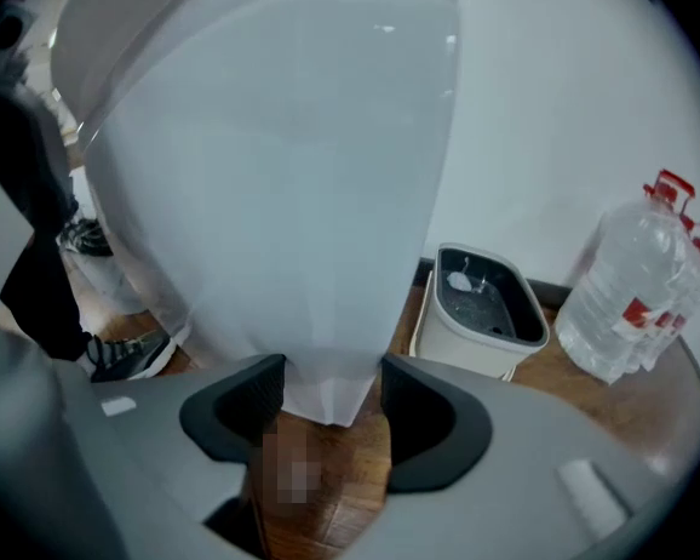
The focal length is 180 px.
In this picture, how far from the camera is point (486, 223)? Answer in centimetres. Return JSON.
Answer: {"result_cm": 37}
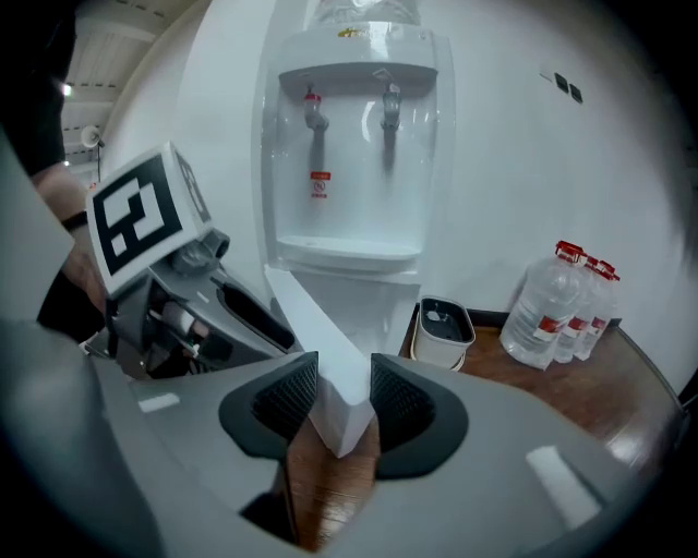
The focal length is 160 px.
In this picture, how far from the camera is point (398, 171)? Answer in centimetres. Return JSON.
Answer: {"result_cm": 22}
